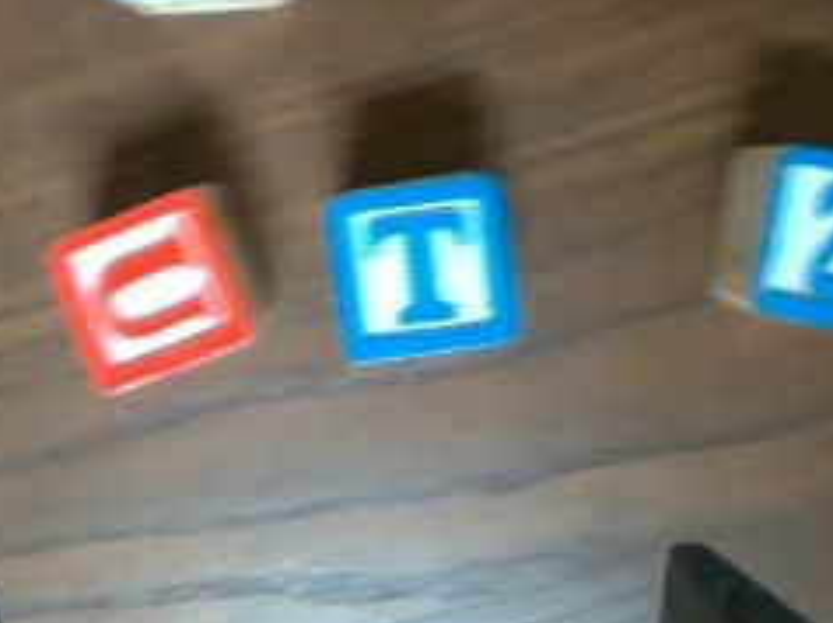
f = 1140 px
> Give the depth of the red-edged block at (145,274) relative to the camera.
That's 206 mm.
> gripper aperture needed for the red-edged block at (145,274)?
It measures about 32 mm.
